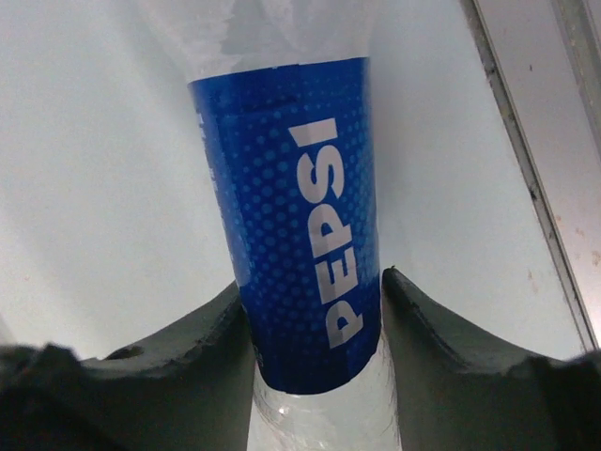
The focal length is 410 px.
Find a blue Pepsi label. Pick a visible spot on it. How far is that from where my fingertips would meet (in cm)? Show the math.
Where the fingertips would meet: pixel (322, 274), depth ~ 14.9 cm
Blue Pepsi label: pixel (284, 115), depth ~ 8.4 cm
Ahead = object depth - fingertip depth = 8.4 - 14.9 = -6.5 cm
Right of the fingertips ~ -0.8 cm
Down from the fingertips ~ -4.1 cm
Distance = sqrt(ahead**2 + right**2 + down**2) = sqrt((-6.5)**2 + (-0.8)**2 + (-4.1)**2) = 7.7 cm
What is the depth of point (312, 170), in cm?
8.9
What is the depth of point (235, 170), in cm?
9.0
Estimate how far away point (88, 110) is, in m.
0.189
